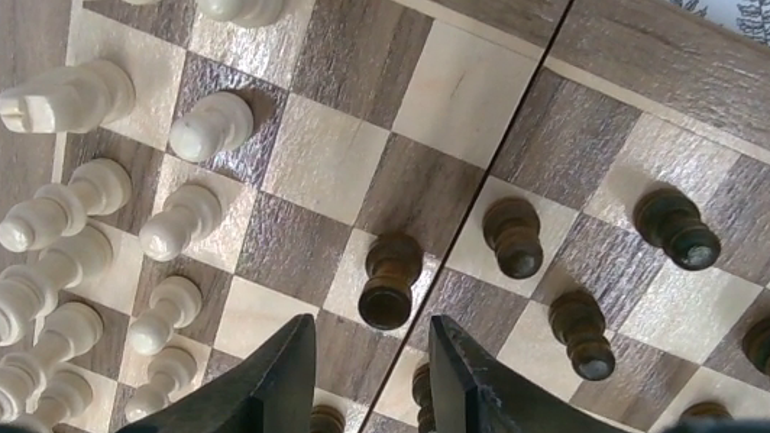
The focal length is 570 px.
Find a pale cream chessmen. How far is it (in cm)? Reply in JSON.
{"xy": [97, 190], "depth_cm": 16.0}
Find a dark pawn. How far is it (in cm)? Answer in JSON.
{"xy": [666, 216], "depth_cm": 14.4}
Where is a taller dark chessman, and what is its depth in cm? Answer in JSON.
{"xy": [511, 222], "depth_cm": 15.0}
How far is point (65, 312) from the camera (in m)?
0.187
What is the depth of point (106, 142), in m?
0.166
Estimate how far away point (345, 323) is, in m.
0.183
